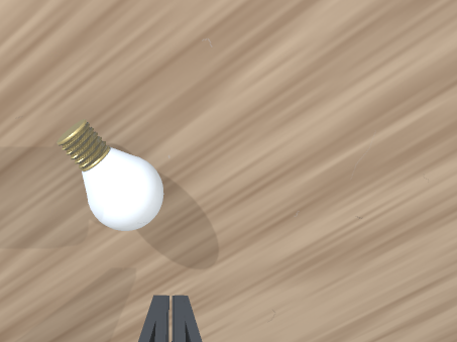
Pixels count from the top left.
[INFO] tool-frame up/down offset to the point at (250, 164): up: 2.0 cm
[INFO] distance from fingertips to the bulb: 4.0 cm
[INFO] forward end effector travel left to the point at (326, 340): 5.2 cm
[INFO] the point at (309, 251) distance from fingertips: 7.5 cm
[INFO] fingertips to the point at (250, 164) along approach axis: 4.8 cm
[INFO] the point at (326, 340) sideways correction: right: 6.6 cm
